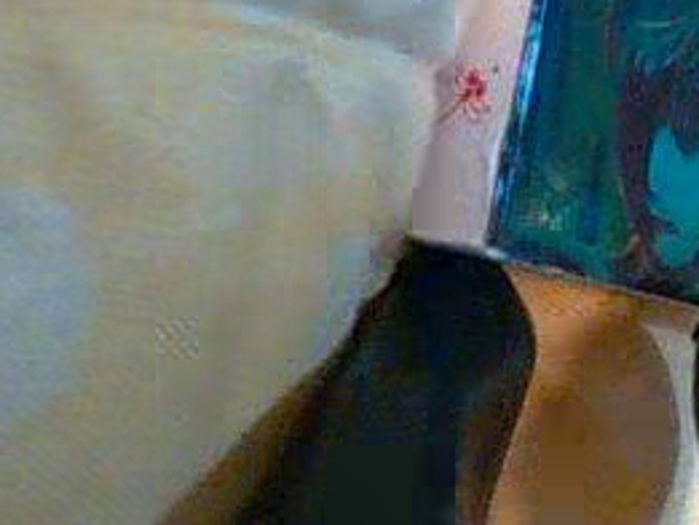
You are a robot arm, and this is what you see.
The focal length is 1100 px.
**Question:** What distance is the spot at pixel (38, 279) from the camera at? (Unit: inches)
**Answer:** roughly 2.6in

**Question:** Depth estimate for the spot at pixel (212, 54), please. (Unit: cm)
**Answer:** roughly 7.3cm

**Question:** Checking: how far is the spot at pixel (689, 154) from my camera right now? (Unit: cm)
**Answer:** roughly 9.7cm

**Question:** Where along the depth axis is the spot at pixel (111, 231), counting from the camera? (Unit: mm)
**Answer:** roughly 68mm

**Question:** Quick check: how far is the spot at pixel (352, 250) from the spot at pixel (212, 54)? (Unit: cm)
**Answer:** roughly 1.8cm

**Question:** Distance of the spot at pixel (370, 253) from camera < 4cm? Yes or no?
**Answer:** no

